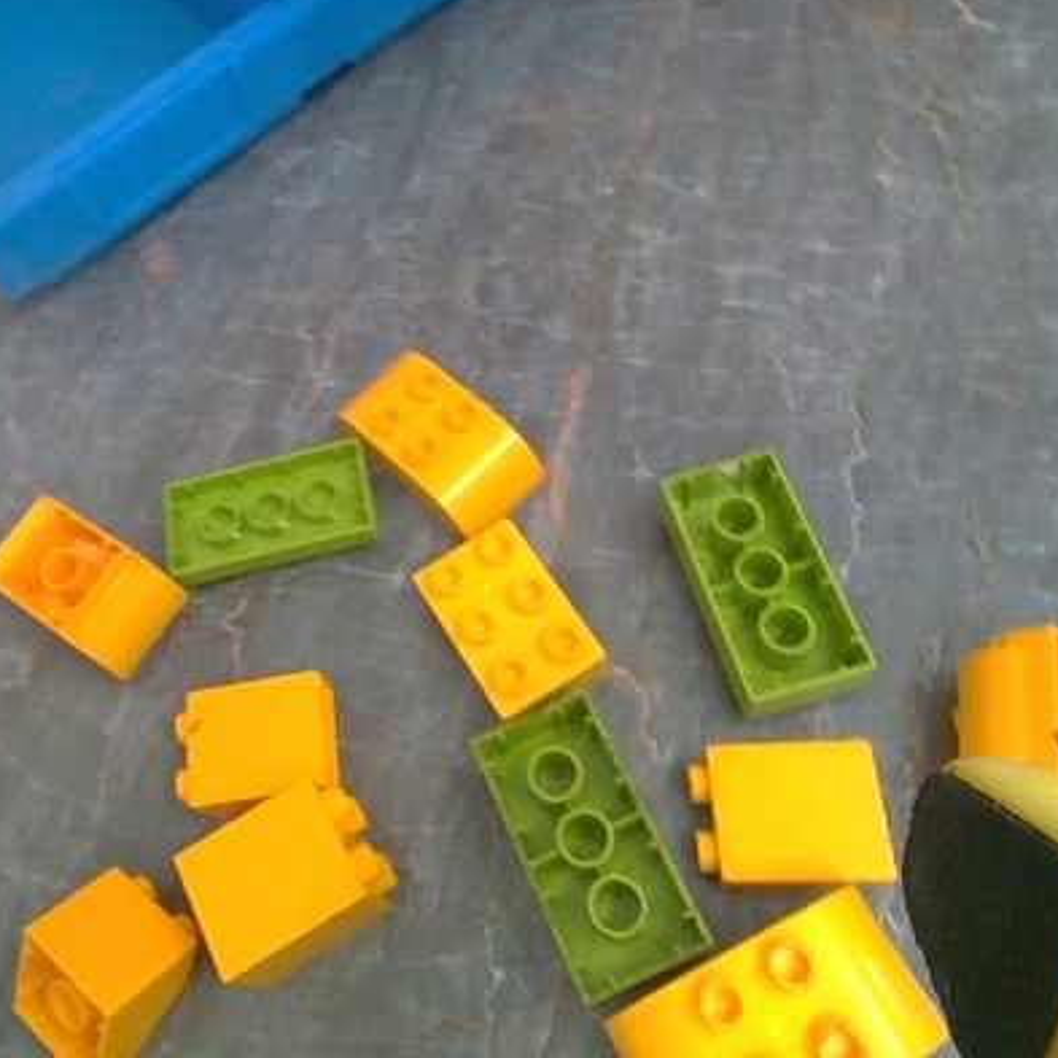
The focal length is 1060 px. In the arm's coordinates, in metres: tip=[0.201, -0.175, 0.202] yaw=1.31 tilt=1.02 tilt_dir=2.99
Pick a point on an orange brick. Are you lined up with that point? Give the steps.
Orange brick: pixel (512, 615)
Where the gripper would land, going straight down: (551, 976)
Offset right in the picture: about -0.002 m
Offset up in the picture: about 0.084 m
Picture right, in the arm's axes = (cos(yaw), sin(yaw)) = (cos(1.31), sin(1.31)) = (0.258, 0.966)
Picture up, in the arm's axes = (-sin(yaw), cos(yaw)) = (-0.966, 0.258)
Move = offset right * picture right + offset up * picture up = -0.002 * (0.258, 0.966) + 0.084 * (-0.966, 0.258) = (-0.082, 0.020) m
New position = tip + move = (0.201, -0.175) + (-0.082, 0.020) = (0.119, -0.155) m
Length of the move = sqrt((-0.082)^2 + 0.020^2) = 0.084 m
Lined up (within 0.02 m)? 0.084 >= 0.02, so no
